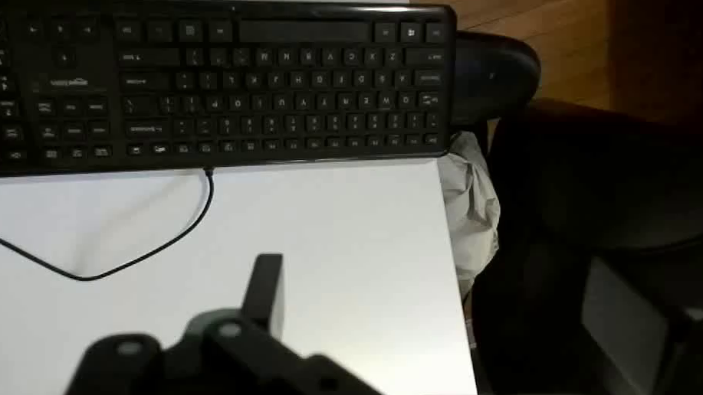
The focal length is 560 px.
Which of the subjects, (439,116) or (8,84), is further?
(439,116)

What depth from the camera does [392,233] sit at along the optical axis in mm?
585

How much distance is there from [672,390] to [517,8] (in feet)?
4.634

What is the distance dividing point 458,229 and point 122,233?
491 millimetres

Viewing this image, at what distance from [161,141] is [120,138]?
32mm

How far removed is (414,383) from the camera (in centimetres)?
66.0

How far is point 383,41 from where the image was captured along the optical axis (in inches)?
19.64

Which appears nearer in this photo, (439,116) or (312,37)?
(312,37)

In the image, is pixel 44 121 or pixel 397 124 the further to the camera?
pixel 397 124

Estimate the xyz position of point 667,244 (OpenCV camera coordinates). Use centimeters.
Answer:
(38.3, 5.8, 70.1)

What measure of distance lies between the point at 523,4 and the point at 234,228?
3.617ft

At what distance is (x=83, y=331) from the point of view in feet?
1.722

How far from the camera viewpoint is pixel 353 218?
0.567 meters

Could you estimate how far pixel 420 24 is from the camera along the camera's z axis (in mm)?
504

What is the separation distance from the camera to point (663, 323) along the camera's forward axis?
0.128 metres

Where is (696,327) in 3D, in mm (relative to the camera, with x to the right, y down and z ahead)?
(73, 28, 122)

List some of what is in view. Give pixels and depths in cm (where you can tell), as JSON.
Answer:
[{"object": "keyboard", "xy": [169, 88], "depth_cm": 46.0}, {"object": "cable", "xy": [84, 278]}]

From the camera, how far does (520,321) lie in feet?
2.851
